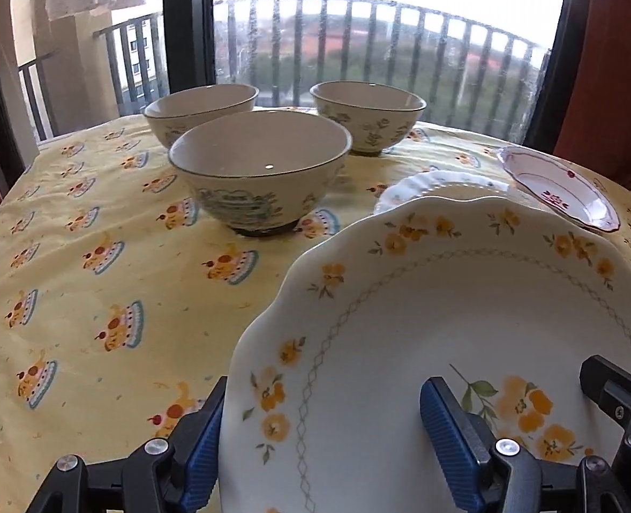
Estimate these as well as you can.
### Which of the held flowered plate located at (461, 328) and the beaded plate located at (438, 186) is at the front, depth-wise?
The held flowered plate is nearer the lens.

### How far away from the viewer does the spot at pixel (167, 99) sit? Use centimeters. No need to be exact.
It's about 33 cm away.

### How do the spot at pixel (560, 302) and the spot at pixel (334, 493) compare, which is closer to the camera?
Should be the spot at pixel (334, 493).

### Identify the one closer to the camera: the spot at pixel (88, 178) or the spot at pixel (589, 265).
The spot at pixel (589, 265) sits closer.

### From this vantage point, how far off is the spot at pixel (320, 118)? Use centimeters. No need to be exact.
Maybe 25 cm.

